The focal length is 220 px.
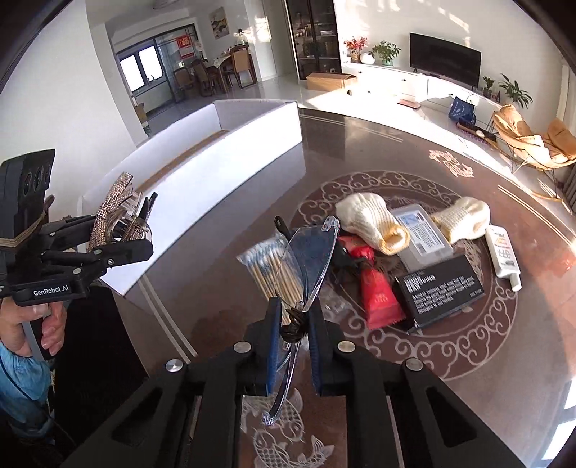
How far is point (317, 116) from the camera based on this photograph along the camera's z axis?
54.1 centimetres

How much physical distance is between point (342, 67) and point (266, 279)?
3.145m

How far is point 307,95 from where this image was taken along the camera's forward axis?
2.278 meters

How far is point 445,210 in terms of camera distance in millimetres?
244

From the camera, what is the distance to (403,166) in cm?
36.0

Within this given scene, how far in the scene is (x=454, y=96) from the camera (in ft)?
4.881

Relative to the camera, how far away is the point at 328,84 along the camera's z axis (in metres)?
2.175

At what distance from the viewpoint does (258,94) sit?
2.688 meters

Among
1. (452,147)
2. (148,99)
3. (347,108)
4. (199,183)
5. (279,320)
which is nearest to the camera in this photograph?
(279,320)

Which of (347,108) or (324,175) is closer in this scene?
(324,175)

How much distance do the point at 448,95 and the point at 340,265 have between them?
8.901 ft

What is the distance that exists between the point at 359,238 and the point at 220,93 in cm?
455.2

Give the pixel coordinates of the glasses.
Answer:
[306,259]

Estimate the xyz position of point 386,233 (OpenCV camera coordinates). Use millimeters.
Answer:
(100, -15, 221)

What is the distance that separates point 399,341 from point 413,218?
14.5 centimetres

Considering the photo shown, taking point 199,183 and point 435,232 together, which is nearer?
point 435,232

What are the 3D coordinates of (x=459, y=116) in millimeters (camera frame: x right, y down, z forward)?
(1689, -1333, 1460)

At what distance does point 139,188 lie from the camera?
45.5 centimetres
